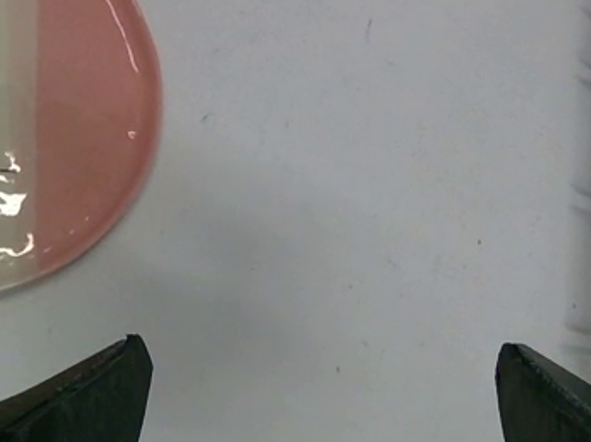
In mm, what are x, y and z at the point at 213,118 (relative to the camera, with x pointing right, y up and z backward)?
(-45, 56, -378)

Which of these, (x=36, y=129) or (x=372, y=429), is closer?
(x=36, y=129)

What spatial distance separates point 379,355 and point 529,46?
0.894 ft

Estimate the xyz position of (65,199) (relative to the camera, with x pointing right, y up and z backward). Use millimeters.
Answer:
(-111, 9, -330)

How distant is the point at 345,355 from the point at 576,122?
28.2 centimetres

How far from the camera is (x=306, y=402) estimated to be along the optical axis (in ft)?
1.231

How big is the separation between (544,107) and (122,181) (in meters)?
0.329

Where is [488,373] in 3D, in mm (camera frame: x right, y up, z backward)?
(133, -105, -439)

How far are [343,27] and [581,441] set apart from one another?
37.1cm

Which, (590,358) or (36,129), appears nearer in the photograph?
(36,129)

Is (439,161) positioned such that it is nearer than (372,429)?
No

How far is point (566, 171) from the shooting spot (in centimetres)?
50.5

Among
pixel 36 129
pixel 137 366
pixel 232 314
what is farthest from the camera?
pixel 232 314

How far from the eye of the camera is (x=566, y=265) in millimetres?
490

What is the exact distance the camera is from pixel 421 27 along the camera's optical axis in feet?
1.506

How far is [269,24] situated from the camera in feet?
1.327

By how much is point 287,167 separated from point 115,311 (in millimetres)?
129

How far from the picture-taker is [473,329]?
439 millimetres

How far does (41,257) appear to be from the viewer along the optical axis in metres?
0.320

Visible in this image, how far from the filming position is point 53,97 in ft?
1.100

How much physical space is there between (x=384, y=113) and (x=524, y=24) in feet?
0.529

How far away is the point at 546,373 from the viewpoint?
11.4cm

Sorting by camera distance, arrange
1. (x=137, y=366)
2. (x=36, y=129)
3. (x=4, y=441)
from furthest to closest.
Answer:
(x=36, y=129) > (x=137, y=366) > (x=4, y=441)
